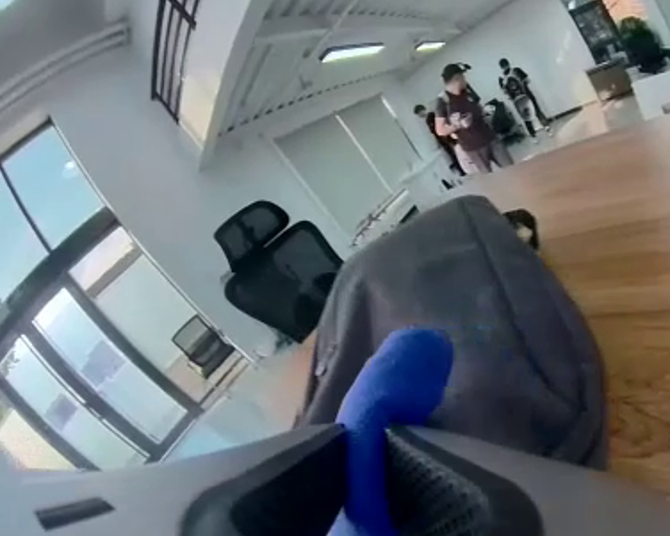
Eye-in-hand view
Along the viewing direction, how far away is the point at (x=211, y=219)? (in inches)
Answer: Somewhere near 134.6 in.
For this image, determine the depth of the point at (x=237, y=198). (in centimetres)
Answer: Depth: 365.7 cm.
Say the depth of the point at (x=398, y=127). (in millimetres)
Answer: Approximately 5565 mm.
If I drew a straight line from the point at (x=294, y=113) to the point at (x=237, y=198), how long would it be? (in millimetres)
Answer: Close to 1920 mm.
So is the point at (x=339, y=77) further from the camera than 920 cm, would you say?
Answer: no
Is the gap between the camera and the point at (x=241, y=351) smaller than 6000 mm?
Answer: yes
